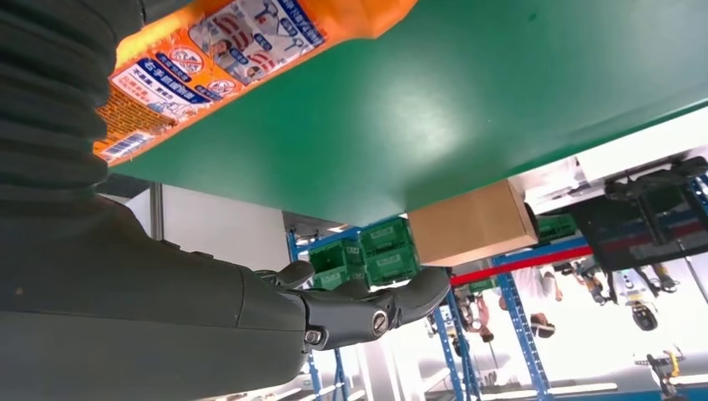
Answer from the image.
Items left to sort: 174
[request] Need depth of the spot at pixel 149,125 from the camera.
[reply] 19.8 cm
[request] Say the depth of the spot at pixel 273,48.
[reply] 17.9 cm
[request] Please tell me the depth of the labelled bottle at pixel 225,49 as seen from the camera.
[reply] 17.3 cm
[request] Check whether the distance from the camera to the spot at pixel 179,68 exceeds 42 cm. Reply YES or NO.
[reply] NO
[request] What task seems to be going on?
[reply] A robot seems to be handling or reaching around items at a green table, though the exact task isn't clear.
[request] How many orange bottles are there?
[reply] Just one.
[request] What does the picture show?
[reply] An upside-down view of a workspace, with a dark robot arm and hand, an orange labelled bottle by a green surface, a cardboard box, and blue shelving with green bins behind.
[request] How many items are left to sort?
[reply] 174 items.
